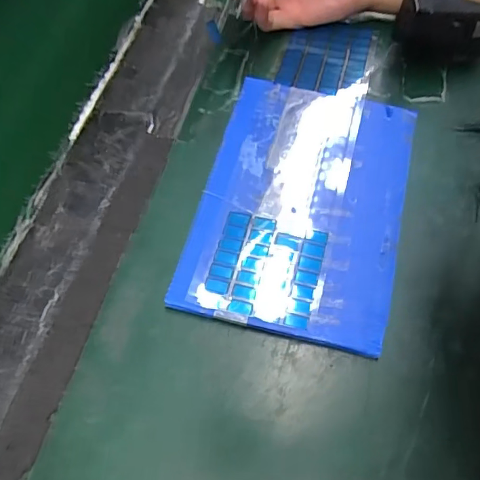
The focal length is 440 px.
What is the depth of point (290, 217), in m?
0.280
